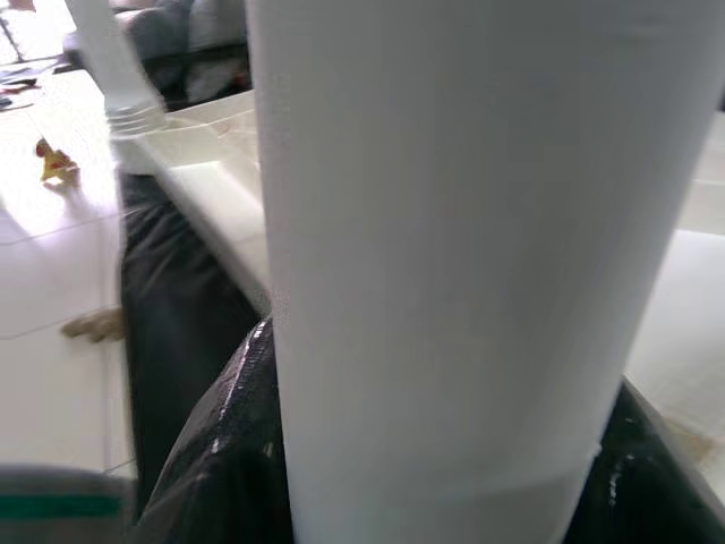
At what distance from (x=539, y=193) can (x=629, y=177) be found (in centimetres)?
1.0

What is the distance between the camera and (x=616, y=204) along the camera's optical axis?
0.05 m

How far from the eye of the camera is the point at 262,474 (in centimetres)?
5.8

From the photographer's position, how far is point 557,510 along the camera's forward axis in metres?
0.06

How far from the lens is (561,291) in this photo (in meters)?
0.06

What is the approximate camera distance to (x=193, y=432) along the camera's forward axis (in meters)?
0.06

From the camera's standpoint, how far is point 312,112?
0.05 m

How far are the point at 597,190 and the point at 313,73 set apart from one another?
0.110 feet

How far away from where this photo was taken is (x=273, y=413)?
6.0 cm

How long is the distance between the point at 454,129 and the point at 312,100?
0.053 feet

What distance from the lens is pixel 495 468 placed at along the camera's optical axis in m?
0.06

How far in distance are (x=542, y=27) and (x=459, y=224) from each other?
0.067 feet

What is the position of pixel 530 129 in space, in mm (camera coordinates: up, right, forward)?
(14, 17, 46)

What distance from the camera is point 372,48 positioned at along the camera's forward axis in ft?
0.15

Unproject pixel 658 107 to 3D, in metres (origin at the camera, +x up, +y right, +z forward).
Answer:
(0.017, 0.031, 0.047)

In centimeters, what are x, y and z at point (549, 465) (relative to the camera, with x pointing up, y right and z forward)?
(-2.5, 2.3, 5.7)
